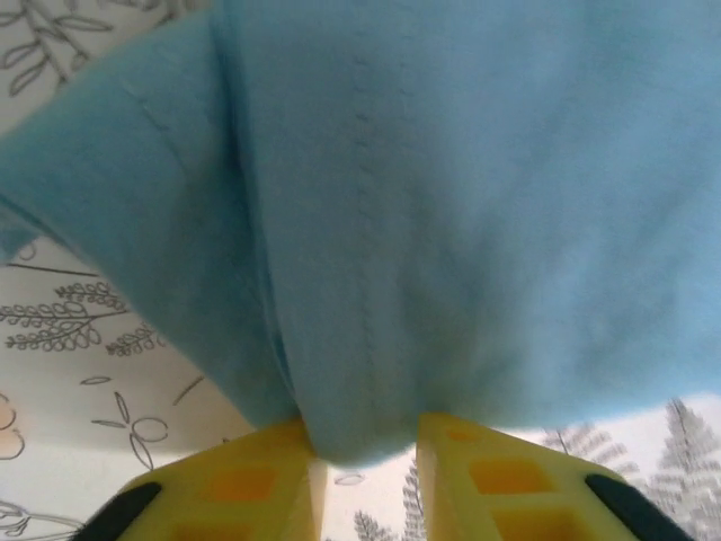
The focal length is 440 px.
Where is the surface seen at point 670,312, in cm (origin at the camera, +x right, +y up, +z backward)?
(6.3, -0.9, -9.0)

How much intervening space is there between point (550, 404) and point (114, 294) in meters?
0.090

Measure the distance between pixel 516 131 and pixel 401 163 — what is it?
20 millimetres

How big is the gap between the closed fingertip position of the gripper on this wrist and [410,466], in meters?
0.019

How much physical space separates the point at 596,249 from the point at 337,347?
2.02 inches

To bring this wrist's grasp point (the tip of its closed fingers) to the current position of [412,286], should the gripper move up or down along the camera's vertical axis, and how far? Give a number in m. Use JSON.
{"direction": "up", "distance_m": 0.032}

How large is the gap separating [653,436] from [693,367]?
0.089ft

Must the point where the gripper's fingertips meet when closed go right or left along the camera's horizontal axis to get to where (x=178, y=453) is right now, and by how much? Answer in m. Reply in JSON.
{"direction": "left", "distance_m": 0.041}

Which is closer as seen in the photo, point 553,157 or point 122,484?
point 553,157

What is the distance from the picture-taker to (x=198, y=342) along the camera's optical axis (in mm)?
78

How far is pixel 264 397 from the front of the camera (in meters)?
0.085

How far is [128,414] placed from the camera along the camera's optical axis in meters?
0.087

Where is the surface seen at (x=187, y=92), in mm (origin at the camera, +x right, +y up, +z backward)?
(-25, 25, -61)

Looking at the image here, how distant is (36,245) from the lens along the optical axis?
0.232ft

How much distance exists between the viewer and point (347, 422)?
0.081 meters

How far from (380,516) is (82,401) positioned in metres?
0.074

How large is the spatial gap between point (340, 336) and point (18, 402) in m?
0.063

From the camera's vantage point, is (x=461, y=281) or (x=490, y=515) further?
(x=461, y=281)

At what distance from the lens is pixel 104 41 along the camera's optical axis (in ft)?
0.201

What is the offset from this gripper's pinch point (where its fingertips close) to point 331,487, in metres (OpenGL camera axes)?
(-0.010, -0.017, -0.010)

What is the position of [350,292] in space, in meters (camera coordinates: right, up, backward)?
(-0.002, -0.004, -0.074)

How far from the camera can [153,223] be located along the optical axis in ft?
0.219

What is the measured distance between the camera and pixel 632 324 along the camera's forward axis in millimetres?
90

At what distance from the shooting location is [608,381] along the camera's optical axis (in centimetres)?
9.5
